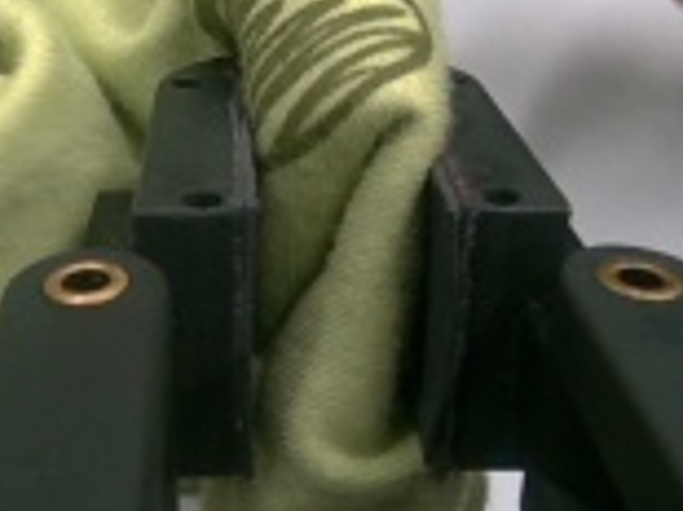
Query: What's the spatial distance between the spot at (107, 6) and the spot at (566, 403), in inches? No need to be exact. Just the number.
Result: 3
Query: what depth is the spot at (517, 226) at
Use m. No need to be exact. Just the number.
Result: 0.08
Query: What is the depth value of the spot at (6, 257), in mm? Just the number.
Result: 104
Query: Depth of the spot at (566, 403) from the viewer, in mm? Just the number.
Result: 74
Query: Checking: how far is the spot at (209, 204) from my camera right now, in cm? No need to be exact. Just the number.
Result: 8
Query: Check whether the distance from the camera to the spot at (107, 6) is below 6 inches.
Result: yep
